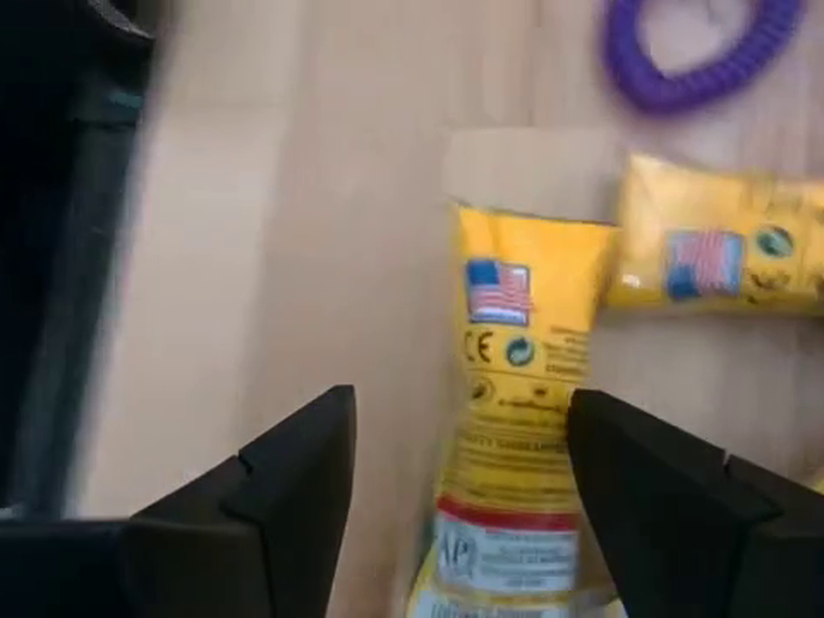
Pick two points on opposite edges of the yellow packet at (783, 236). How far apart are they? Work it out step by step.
True span ~ 2.5 cm
Edge pixels: (779, 309), (787, 181)
Span in pixels = sqrt((787 - 779)**2 + (309 - 181)**2) = 128 px
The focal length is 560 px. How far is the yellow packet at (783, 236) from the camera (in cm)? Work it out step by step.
Distance = focal length * true span / span in pixels = 560 * 2.5 / 128 = 10.9 cm
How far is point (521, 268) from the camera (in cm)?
10.8
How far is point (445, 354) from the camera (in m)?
0.14
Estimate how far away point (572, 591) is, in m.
0.11
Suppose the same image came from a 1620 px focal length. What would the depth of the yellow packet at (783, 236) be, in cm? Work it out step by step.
Distance = focal length * true span / span in pixels = 1620 * 2.5 / 128 = 31.6 cm
